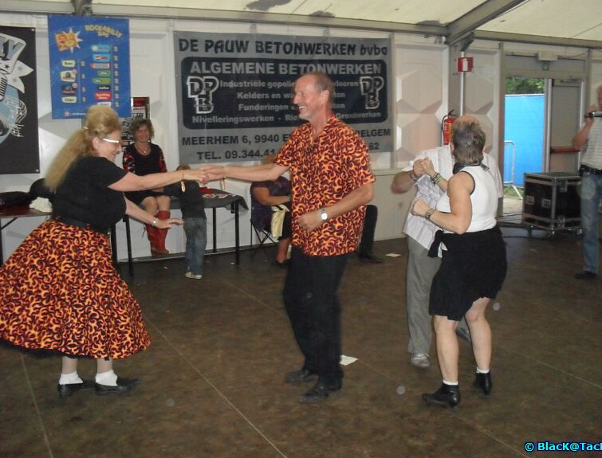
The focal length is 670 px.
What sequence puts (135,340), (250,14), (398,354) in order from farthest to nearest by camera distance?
(250,14)
(398,354)
(135,340)

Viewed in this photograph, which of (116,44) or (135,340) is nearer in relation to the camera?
(135,340)

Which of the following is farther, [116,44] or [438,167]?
[116,44]

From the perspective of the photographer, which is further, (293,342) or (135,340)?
(293,342)

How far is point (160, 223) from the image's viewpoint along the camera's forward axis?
3.96 metres

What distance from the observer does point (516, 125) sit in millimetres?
13572

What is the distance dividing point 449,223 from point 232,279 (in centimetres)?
380

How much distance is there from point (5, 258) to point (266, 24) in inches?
159

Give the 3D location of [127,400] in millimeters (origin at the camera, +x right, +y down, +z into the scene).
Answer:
(-1019, 1005, 3923)

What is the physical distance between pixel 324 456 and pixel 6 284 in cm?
190

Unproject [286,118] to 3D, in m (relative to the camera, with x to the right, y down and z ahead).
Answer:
(-0.18, -1.40, 8.43)

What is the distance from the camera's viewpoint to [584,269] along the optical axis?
22.0ft

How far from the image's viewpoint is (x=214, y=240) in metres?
7.96

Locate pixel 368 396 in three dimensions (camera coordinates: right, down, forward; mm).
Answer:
(399, 985, 3936)

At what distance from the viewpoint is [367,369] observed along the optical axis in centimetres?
438

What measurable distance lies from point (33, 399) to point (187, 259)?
10.5 ft

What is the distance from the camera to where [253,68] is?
26.6 ft

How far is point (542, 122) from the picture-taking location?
500 inches

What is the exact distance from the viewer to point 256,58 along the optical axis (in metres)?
8.12

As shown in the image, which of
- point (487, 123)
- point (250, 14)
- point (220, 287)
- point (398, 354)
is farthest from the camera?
point (487, 123)

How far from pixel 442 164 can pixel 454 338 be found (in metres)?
1.11

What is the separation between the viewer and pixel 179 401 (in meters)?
3.92

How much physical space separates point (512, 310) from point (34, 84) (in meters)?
5.30
